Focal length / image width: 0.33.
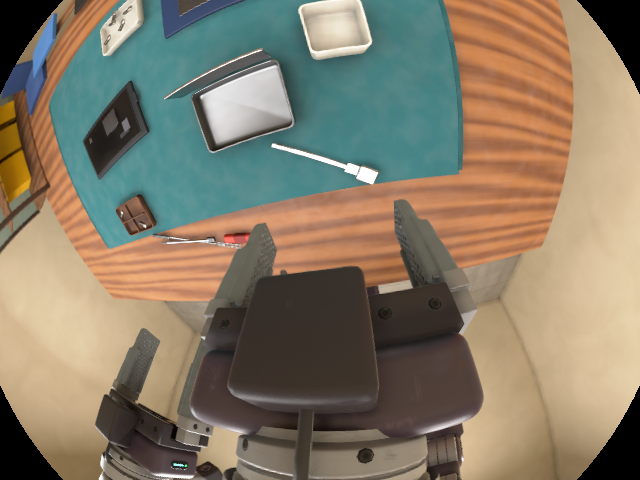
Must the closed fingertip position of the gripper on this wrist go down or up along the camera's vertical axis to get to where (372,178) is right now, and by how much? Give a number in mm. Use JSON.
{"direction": "up", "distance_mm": 92}

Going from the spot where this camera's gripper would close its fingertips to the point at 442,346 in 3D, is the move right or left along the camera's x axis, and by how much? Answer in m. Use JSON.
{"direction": "right", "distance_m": 0.027}

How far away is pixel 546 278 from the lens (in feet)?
3.371

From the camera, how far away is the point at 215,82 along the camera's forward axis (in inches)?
8.87

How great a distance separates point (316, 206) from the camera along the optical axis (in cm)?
38.8

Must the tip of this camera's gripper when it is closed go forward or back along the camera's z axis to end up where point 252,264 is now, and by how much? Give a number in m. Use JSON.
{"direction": "back", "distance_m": 0.037}

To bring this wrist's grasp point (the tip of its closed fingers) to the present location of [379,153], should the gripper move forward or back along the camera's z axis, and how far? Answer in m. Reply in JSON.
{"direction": "forward", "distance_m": 0.159}

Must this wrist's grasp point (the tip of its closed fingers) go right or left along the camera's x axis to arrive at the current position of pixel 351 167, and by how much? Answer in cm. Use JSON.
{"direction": "right", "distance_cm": 4.3}

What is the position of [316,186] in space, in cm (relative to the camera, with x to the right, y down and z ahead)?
(-0.6, -9.2, 35.8)

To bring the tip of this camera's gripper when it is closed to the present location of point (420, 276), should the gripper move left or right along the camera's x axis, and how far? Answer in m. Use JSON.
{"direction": "right", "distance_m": 0.044}

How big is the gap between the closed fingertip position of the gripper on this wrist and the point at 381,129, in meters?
0.230

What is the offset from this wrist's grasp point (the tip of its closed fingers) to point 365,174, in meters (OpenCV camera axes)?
(0.066, -0.097, 0.173)

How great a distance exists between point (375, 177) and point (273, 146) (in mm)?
174

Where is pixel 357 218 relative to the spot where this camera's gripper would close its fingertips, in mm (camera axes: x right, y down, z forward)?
(63, -31, 243)

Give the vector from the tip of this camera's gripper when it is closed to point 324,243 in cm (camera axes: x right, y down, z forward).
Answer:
(0.1, 1.7, 28.2)

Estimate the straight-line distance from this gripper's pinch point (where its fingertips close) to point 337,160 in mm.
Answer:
209

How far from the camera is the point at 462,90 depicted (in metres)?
0.236

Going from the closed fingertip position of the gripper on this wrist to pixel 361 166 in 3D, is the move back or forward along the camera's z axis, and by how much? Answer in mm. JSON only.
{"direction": "forward", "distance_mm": 166}
